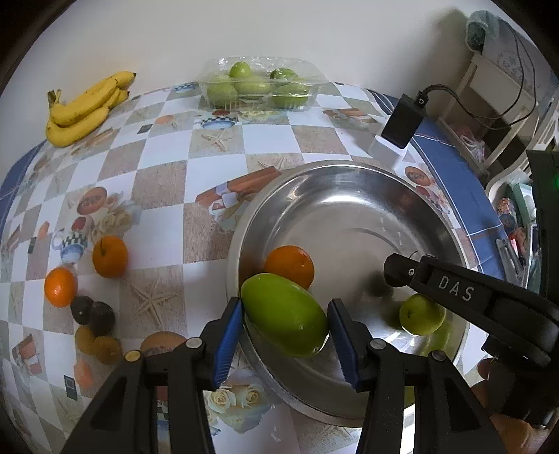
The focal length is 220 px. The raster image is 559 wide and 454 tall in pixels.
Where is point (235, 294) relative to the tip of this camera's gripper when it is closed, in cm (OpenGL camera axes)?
(-3.0, 0.4, -0.1)

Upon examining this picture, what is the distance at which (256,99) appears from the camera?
0.843 feet

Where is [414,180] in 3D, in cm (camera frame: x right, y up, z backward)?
(19.0, 9.5, -25.8)

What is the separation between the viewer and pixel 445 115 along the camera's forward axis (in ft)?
1.317

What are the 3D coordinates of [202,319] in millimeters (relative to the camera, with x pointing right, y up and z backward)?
(-63, -57, -152)

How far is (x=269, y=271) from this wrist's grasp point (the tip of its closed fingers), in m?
0.027

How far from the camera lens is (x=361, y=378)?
62mm

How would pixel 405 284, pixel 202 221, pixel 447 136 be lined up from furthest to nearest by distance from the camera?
pixel 447 136, pixel 202 221, pixel 405 284

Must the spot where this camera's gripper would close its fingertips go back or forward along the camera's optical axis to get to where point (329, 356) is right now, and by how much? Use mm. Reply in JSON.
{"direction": "forward", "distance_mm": 21}

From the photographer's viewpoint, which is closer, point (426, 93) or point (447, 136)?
point (426, 93)

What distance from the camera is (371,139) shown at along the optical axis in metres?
0.281

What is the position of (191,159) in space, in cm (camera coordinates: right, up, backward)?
(-10.4, 9.8, -21.3)

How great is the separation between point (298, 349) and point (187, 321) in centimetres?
9.6

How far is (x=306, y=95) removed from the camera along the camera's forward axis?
0.257 metres

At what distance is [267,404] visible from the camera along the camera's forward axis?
0.424 ft

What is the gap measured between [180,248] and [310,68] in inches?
14.03

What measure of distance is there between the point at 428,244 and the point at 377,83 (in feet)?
1.399

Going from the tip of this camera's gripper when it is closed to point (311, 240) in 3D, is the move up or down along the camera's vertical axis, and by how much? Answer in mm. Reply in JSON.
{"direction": "up", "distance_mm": 40}

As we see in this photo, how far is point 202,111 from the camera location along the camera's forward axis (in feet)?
0.850

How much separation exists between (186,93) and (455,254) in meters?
0.474

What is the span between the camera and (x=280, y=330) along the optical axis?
10.2 cm

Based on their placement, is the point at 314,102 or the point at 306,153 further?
the point at 314,102

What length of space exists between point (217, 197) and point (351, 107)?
0.307 metres

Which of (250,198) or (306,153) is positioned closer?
(250,198)

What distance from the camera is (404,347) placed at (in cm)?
16.0

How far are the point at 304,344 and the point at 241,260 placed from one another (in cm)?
7.1

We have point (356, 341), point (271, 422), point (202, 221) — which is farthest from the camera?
point (202, 221)
